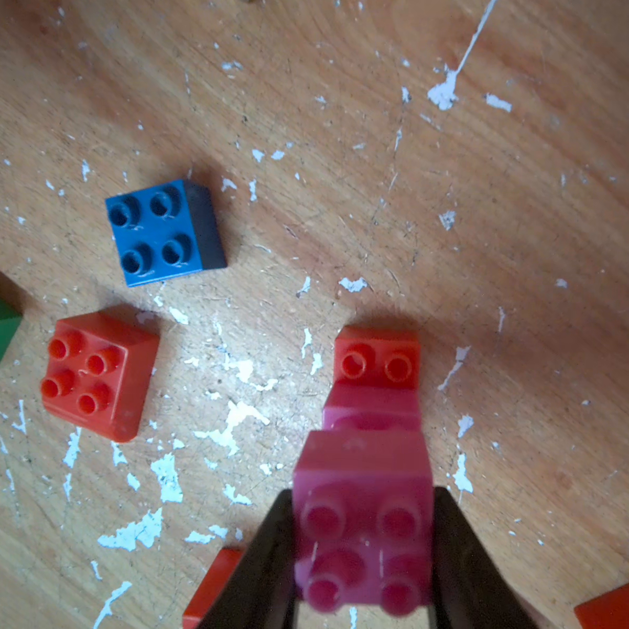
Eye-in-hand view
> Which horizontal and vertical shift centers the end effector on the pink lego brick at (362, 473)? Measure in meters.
0.001 meters left and 0.028 meters up
